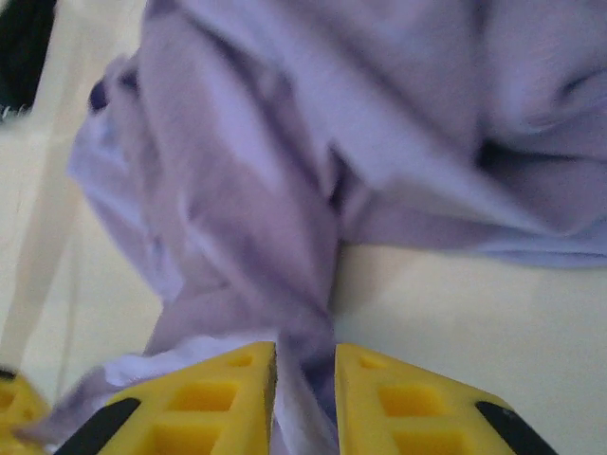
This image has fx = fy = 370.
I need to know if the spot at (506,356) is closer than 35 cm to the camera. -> yes
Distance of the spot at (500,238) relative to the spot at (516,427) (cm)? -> 11.0 cm
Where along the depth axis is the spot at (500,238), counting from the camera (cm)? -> 15.2 cm
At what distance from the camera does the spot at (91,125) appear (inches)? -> 11.3 in
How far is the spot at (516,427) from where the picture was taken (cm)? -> 5.7 cm
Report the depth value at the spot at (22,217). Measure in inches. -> 18.3 in
